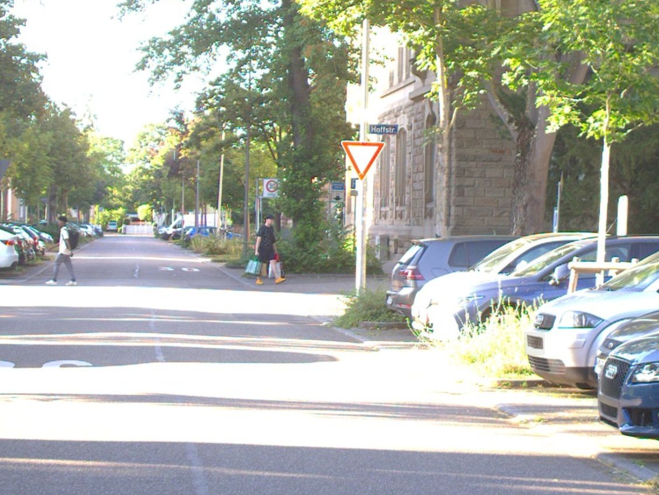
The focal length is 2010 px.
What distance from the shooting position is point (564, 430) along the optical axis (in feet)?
52.6

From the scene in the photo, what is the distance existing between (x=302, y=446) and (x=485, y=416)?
331cm

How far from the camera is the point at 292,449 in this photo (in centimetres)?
1407

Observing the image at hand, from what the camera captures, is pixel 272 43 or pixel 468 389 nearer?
pixel 468 389

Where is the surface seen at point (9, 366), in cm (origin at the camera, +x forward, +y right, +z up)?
(2158, -344, -127)

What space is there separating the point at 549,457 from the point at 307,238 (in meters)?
46.6

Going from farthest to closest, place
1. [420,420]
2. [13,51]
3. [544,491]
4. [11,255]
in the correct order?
[13,51], [11,255], [420,420], [544,491]

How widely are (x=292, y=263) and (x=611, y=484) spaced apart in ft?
139

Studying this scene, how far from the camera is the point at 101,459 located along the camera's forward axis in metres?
13.3

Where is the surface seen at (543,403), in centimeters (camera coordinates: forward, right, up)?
(1832, 195, -141)

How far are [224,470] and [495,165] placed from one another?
50.3 m

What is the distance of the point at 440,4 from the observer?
32.6 meters

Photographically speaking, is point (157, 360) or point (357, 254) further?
point (357, 254)

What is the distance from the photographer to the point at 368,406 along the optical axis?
58.1 feet

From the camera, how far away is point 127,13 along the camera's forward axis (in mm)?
62339

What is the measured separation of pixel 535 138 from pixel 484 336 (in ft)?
100

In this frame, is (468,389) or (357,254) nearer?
(468,389)

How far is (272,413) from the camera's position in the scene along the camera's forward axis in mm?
16864

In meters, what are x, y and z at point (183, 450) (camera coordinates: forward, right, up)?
(13.81, -1.01, -1.39)

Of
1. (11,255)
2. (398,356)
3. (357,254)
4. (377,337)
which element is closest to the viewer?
(398,356)

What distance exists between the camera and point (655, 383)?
1352cm

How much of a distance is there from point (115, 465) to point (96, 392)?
219 inches

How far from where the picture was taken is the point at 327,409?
1721 cm
